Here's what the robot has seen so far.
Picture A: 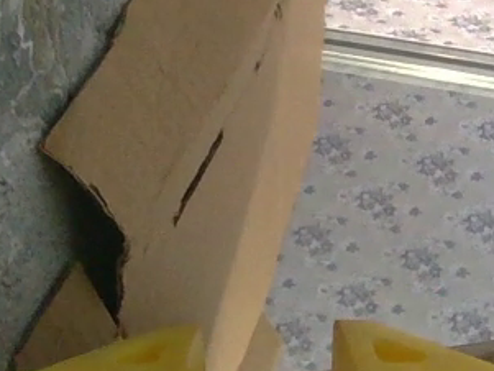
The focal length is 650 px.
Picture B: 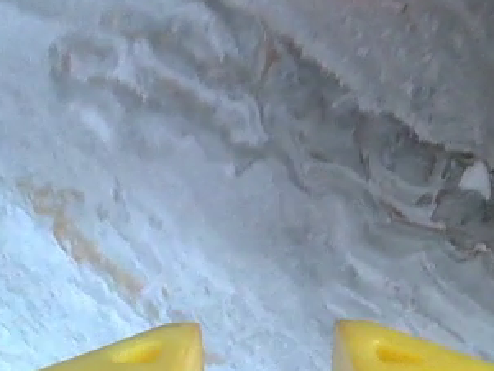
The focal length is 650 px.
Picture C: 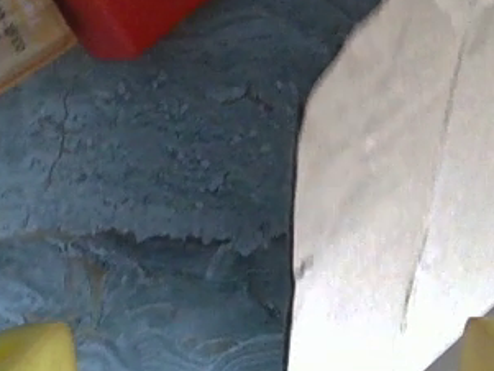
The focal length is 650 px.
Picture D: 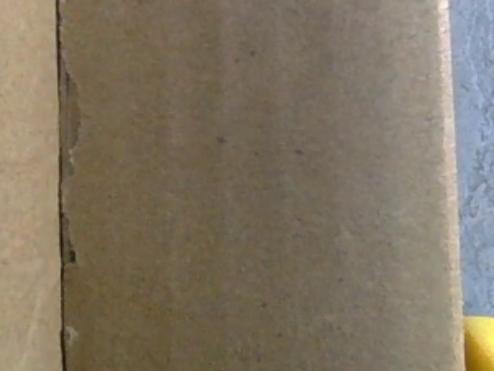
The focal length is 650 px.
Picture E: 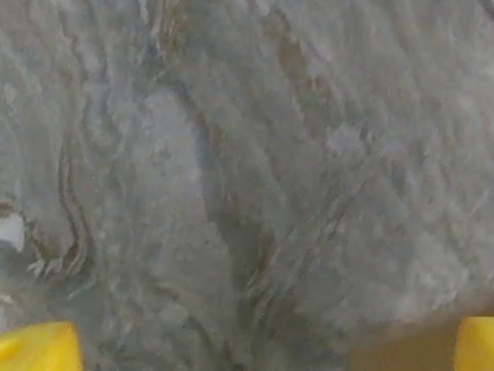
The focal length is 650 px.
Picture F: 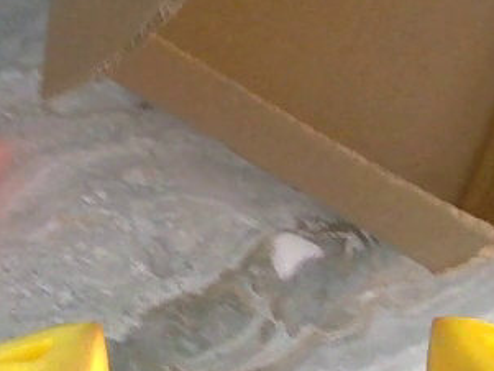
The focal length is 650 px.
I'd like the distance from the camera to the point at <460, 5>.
That's 28.9 cm.

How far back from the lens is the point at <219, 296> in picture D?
It's 7.5 cm away.

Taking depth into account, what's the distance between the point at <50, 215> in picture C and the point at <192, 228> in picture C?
roughly 4.7 cm

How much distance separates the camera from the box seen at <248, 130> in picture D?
It's 7.4 cm away.

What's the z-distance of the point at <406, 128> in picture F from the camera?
It's 27.5 cm away.

